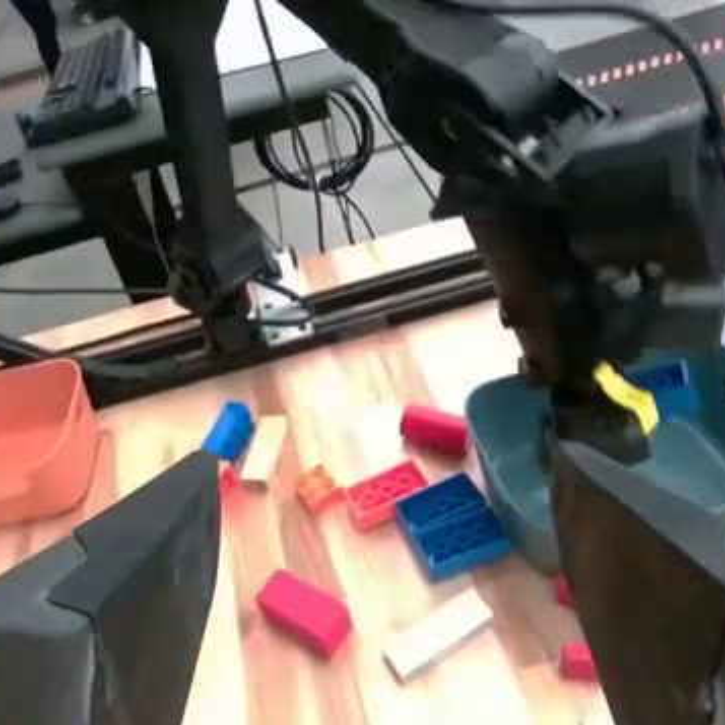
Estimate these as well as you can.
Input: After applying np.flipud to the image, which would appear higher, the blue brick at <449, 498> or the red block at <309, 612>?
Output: The red block.
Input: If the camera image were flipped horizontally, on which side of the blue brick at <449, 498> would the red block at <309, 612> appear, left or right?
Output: Right.
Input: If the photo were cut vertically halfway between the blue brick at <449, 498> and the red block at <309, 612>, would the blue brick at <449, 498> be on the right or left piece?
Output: Right.
